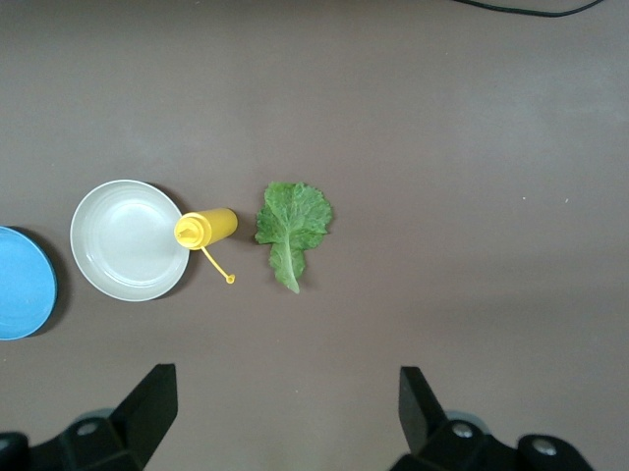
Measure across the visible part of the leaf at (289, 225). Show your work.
True size ≈ 13.8 cm
Edges: (271, 265), (308, 185)
Size in pixels = √((308 - 271)² + (265 - 185)²) = 88 px
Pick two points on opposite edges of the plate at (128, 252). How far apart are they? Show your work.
True size ≈ 19.8 cm
Edges: (115, 180), (141, 300)
Size in pixels = √((141 - 115)² + (300 - 180)²) = 123 px
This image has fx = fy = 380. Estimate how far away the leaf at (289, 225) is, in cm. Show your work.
Depth = focal length × true size / size in pixels = 380 × 13.8 / 88 = 59.6 cm
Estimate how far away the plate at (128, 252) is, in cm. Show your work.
Depth = focal length × true size / size in pixels = 380 × 19.8 / 123 = 61.2 cm
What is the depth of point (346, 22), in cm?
56.3
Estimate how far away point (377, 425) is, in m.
0.653
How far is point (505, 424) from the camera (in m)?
0.638
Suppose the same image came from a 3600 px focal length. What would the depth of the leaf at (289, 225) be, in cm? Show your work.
Depth = focal length × true size / size in pixels = 3600 × 13.8 / 88 = 564.5 cm
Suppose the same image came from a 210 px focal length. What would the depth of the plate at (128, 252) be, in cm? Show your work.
Depth = focal length × true size / size in pixels = 210 × 19.8 / 123 = 33.8 cm
